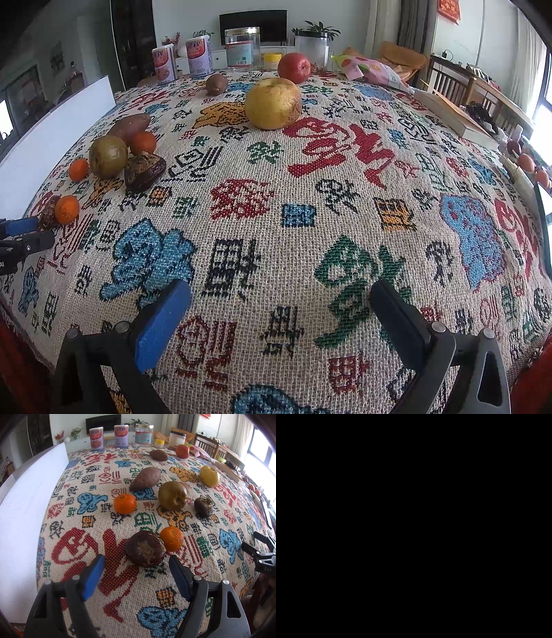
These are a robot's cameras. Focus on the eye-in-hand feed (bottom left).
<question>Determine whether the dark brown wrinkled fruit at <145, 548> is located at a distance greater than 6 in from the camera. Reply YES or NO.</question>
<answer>NO</answer>
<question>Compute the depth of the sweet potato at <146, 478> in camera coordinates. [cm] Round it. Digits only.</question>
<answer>17</answer>
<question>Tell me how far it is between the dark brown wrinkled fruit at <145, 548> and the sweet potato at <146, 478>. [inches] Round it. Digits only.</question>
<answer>5</answer>
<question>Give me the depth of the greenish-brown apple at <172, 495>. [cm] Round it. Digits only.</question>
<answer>14</answer>
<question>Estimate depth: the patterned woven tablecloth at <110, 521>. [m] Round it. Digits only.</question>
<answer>0.15</answer>
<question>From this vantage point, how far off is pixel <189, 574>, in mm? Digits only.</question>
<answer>74</answer>
